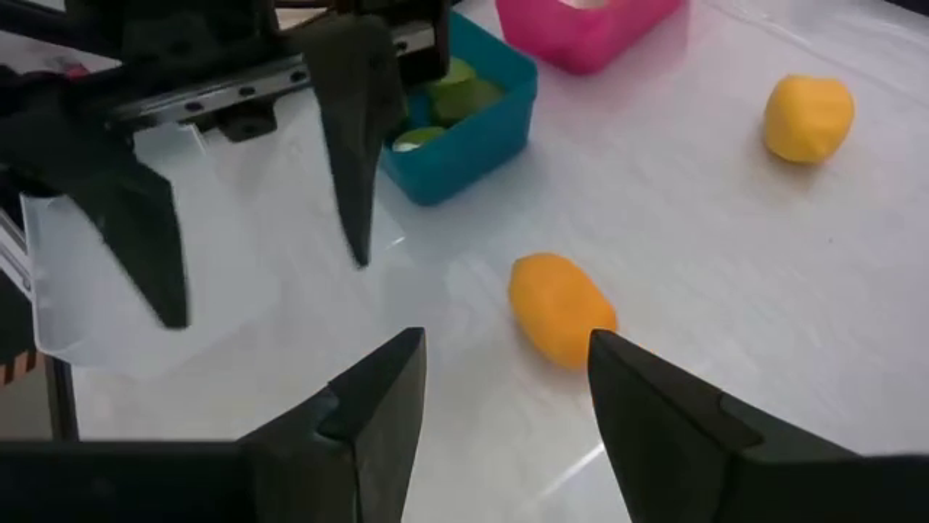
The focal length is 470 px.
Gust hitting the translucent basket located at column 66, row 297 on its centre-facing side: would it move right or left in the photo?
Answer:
Left
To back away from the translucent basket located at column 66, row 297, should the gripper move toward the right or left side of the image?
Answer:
Right
